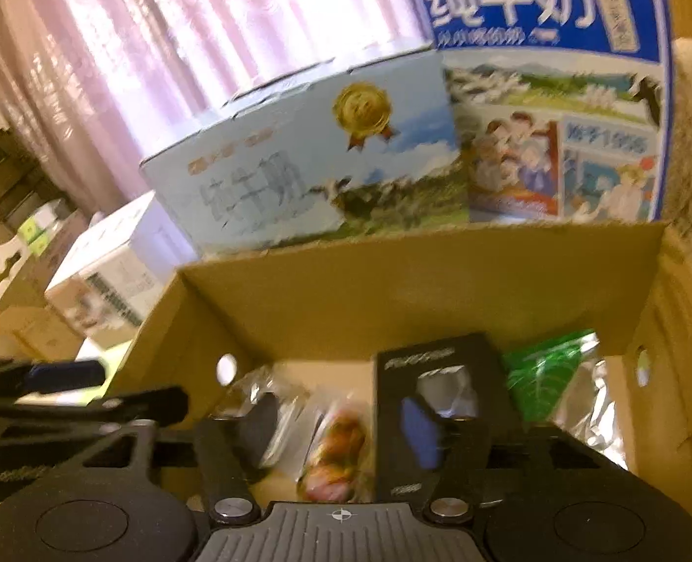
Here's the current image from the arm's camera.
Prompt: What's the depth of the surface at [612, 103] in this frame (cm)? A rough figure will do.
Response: approx. 22 cm

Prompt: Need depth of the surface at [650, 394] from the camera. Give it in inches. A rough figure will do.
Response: approx. 6 in

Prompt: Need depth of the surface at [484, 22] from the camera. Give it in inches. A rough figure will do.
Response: approx. 9 in

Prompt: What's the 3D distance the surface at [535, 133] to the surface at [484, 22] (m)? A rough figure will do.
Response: approx. 0.11 m

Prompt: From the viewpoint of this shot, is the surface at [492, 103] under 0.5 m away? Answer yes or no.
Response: yes

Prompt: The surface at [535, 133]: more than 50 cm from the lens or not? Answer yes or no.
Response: no

